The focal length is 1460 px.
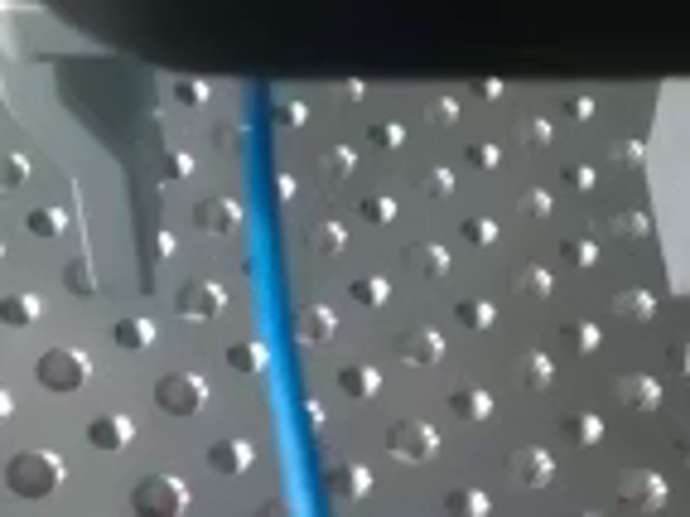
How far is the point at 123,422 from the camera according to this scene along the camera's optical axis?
241mm

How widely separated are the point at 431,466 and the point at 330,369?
0.02 m

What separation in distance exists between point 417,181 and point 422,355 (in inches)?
1.53

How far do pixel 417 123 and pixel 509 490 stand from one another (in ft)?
0.27

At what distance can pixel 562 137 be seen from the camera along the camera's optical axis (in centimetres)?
30.2

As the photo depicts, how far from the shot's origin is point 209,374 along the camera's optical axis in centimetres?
25.0

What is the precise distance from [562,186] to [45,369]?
4.32 inches

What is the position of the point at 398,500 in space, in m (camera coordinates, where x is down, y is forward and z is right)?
(0.039, 0.243, 0.009)

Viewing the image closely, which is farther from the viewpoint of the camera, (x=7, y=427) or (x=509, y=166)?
(x=509, y=166)

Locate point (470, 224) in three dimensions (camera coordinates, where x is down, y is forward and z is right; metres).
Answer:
(-0.007, 0.283, 0.024)

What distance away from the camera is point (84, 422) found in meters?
0.24

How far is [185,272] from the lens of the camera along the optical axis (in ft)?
0.86

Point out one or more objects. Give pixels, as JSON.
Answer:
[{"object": "thin blue cable", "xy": [282, 359]}]

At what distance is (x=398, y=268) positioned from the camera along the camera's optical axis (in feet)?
0.89

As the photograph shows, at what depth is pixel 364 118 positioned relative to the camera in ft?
0.96

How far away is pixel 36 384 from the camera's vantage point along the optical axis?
0.24 meters
